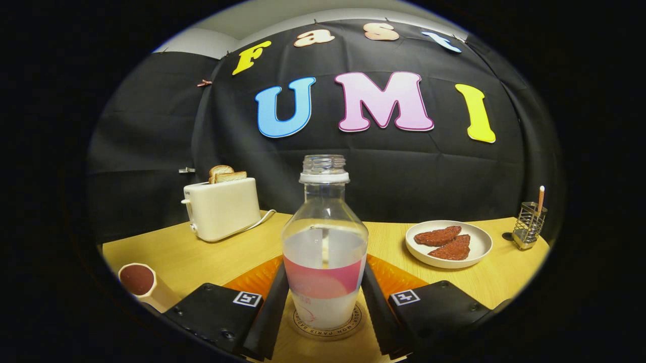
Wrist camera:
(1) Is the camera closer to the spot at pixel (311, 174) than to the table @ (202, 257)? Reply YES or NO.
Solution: YES
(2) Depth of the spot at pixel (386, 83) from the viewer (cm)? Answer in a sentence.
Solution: Measured from the camera, the spot at pixel (386, 83) is 46.6 cm away.
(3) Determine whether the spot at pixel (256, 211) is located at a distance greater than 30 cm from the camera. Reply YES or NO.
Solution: YES
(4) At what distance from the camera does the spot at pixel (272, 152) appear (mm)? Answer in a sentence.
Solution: The distance from the camera to the spot at pixel (272, 152) is 657 mm.
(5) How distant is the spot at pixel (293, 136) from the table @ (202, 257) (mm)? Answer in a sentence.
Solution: The estimated distance from the spot at pixel (293, 136) to the table @ (202, 257) is 565 mm.
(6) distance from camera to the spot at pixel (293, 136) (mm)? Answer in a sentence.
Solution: Seen from the camera, the spot at pixel (293, 136) lies at a depth of 615 mm.
